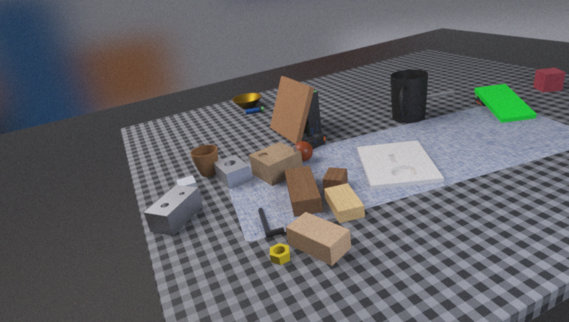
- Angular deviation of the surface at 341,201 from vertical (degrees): 90 deg
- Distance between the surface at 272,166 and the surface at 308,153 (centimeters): 9.4 centimeters
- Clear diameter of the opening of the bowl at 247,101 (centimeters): 7.7 centimeters
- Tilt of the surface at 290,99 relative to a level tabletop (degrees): 67 deg
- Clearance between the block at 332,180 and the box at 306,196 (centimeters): 1.3 centimeters
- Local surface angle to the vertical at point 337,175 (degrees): 90 deg
